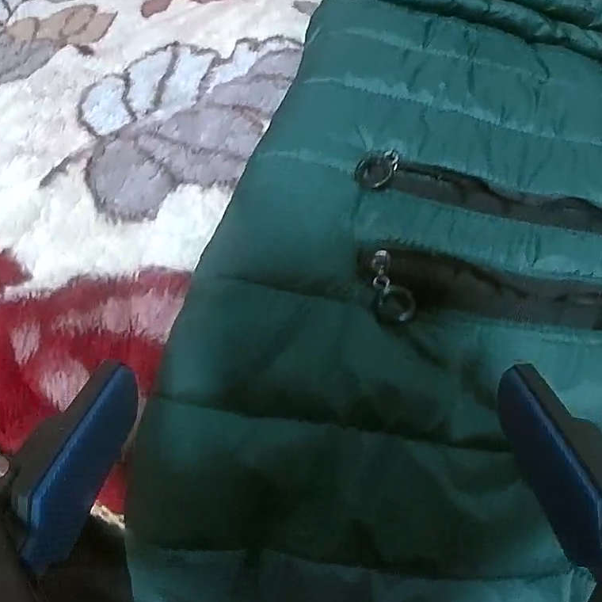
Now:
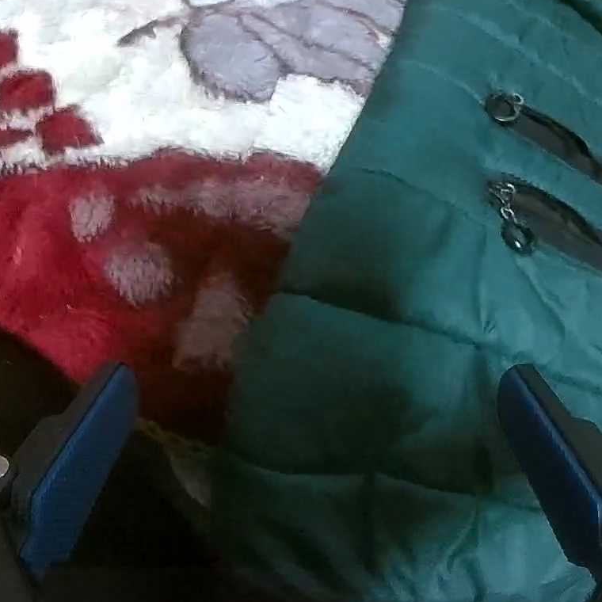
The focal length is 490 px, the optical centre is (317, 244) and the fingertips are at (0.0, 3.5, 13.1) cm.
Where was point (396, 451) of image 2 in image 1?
[280, 530]
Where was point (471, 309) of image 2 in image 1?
[340, 392]
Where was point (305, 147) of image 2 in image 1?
[184, 257]
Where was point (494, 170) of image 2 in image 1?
[366, 241]
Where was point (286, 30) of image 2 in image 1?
[178, 140]
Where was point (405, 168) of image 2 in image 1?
[258, 266]
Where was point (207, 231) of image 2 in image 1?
[112, 346]
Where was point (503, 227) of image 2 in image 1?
[374, 301]
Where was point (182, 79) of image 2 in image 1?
[89, 210]
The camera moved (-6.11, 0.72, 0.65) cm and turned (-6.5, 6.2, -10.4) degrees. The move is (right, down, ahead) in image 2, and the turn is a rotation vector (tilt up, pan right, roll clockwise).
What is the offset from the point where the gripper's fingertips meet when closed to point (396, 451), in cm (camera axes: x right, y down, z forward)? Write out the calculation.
Same point in image 1: (280, 530)
Lens distortion: too large to triangulate
Depth ≈ 12.2 cm
Right of the camera ≈ 2.1 cm
Down from the camera ≈ 5.5 cm
Offset = (right, down, depth) - fingertips = (2.1, 5.5, 12.2) - (0.0, 3.5, 13.1) = (2.1, 2.0, -0.9) cm
Between the fingers? maybe
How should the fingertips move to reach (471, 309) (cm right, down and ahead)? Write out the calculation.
Same point in image 1: (340, 392)
Lens distortion: small
With the camera's turn undone = (340, 392) rotated by (6.5, -6.2, 10.4) degrees = (266, 331)
Disparity in x = 266 - 471 = -205 px
Pixels from centre = 266 - 317 = -51 px
Depth = (focal length · move right - pixels from centre · move ahead) / disparity = (490 · (-6.11) - (-51) · 0.65) / (-205) = (-2993.9 - (-33.15)) / (-205) = -2960.75 / (-205) = 14.4 cm
Right of the camera ≈ 4.7 cm
Down from the camera ≈ 2.0 cm
Offset = (right, down, depth) - fingertips = (4.7, 2.0, 14.4) - (0.0, 3.5, 13.1) = (4.7, -1.5, 1.3) cm
Between the fingers? no
